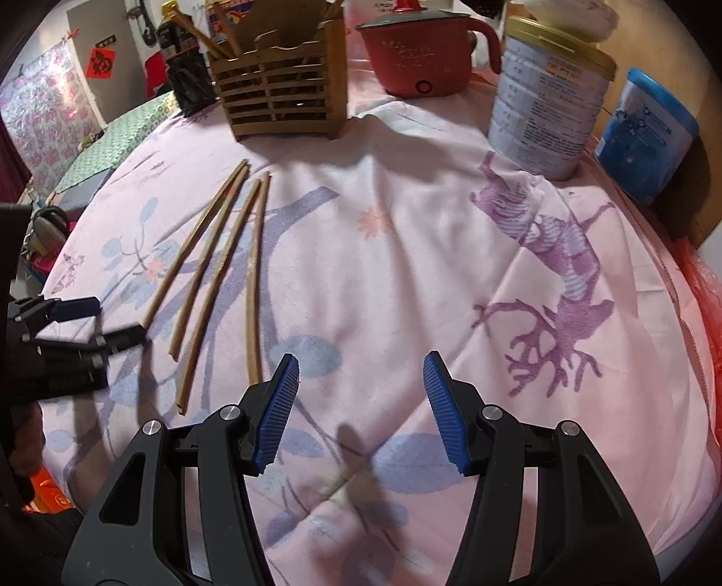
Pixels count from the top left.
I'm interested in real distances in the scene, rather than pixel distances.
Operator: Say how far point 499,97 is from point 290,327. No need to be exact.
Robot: 321 millimetres
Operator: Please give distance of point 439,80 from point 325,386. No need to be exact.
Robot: 390 millimetres
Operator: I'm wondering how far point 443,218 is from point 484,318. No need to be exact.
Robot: 89 millimetres
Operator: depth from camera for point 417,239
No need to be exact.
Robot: 202 millimetres
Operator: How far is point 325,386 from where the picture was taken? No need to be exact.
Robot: 151 millimetres
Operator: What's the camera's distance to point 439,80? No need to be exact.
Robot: 290 millimetres
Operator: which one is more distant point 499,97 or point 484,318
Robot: Point 499,97
